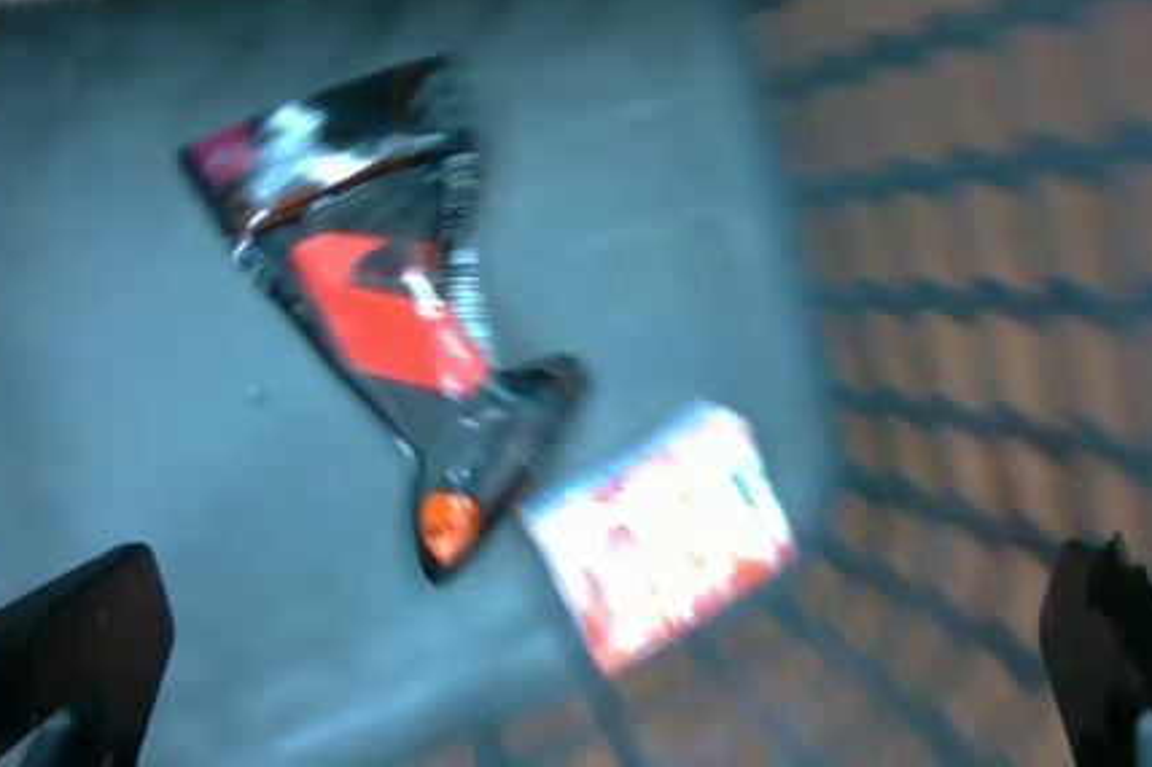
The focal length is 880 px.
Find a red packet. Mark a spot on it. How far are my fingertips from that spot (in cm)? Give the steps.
Where the fingertips would meet: pixel (600, 593), depth ≈ 9.5 cm
Red packet: pixel (666, 536), depth ≈ 26.6 cm
Forward = object depth - fingertip depth = 26.6 - 9.5 = 17.1 cm
Right of the fingertips ≈ 1.8 cm
Down from the fingertips ≈ 4.3 cm
Straight-line distance = √(forward² + right² + down²) = √(17.1² + 1.8² + 4.3²) = 17.7 cm
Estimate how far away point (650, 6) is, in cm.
28.6
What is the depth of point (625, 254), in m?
0.288
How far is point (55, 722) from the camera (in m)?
0.080
